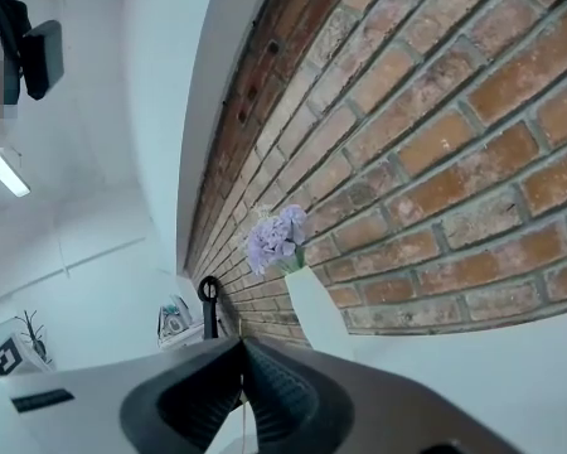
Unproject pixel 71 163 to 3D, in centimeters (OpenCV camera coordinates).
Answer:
(-257.8, -90.8, 143.5)

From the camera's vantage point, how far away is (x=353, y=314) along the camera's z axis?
414 mm

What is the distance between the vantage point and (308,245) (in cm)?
46.8

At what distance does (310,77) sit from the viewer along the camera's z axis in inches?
12.54

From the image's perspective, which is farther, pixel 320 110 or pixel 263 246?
pixel 320 110

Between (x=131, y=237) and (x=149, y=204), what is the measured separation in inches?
23.31

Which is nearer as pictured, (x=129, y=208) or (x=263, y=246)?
(x=263, y=246)

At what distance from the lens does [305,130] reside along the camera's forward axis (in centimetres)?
37.2

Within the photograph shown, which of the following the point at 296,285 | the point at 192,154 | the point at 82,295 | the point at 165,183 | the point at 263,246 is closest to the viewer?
the point at 263,246

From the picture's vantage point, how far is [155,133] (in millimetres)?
727

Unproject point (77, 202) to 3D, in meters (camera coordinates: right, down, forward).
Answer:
(-3.129, -0.482, 1.894)

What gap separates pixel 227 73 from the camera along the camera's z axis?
1.297 feet

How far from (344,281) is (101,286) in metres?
2.884

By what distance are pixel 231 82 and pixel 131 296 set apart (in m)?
2.657

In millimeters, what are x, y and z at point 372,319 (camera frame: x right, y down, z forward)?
(197, 192, 376)

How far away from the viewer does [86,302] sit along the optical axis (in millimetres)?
1515

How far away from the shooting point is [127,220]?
7.388 ft

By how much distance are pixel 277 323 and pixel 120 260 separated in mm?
2544

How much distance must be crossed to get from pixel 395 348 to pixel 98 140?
2961mm

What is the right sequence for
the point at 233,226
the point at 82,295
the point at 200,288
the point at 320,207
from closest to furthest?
the point at 320,207 → the point at 233,226 → the point at 200,288 → the point at 82,295

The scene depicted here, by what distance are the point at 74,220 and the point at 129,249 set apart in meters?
1.058

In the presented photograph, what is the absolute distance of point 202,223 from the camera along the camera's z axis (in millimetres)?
1056

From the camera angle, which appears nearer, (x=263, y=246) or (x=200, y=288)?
(x=263, y=246)
